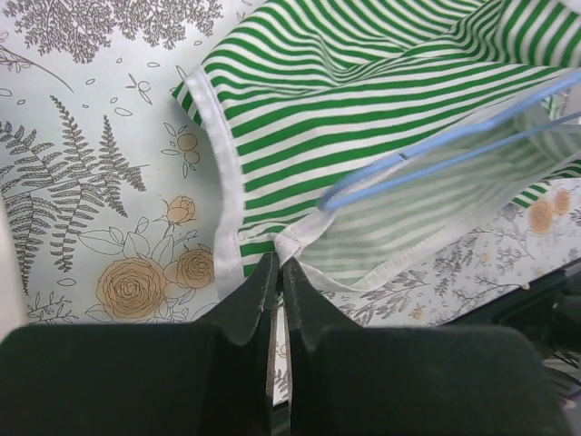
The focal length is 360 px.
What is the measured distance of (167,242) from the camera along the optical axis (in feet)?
0.744

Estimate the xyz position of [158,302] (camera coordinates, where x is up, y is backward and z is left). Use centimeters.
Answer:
(-5.2, -22.5, 7.9)

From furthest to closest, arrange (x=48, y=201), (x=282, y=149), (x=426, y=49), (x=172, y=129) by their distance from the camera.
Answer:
(x=426, y=49)
(x=172, y=129)
(x=48, y=201)
(x=282, y=149)

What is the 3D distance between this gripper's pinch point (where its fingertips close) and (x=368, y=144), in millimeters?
77

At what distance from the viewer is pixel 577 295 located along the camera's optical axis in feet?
1.257

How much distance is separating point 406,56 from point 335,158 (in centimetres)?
13.3

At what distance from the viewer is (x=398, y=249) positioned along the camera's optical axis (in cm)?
22.3

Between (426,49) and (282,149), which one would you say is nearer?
(282,149)

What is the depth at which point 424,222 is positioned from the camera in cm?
22.2

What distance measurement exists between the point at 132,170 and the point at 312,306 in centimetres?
17.0

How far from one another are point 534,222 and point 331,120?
0.320 metres

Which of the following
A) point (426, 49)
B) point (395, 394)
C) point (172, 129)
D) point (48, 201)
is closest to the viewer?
point (395, 394)

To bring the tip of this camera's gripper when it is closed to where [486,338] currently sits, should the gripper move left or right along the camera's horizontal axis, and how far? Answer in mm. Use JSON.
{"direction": "right", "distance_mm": 20}

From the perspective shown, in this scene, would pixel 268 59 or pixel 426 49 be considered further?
pixel 426 49

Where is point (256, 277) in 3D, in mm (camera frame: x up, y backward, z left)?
(-18, -113, 9)

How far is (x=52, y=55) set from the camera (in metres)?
0.198

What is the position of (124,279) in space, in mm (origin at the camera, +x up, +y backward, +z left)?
(-35, -217, 97)

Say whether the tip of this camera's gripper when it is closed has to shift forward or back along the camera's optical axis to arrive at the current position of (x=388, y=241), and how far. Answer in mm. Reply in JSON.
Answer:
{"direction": "forward", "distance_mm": 68}

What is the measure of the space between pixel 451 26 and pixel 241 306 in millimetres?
298

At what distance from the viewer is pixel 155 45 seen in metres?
0.220

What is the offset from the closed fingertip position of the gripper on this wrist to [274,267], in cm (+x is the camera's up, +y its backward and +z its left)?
(0.2, 2.2, 0.2)

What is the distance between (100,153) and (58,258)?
2.56 inches

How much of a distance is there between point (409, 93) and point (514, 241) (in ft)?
0.829

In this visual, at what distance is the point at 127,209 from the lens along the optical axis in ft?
0.711

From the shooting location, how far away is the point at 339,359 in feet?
0.103

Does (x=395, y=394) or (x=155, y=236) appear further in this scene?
(x=155, y=236)

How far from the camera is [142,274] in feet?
0.726
